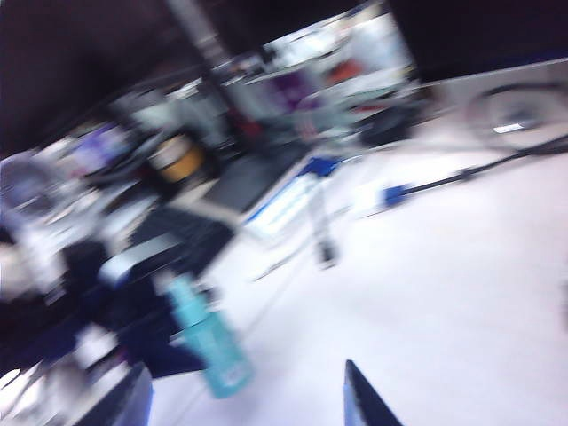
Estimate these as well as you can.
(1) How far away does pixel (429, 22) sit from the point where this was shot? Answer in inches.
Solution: About 12.2 in.
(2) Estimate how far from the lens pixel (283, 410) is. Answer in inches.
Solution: Looks like 16.1 in.
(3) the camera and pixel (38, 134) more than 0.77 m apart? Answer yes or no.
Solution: yes
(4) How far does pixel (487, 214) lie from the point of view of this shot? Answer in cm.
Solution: Approximately 45.5 cm.
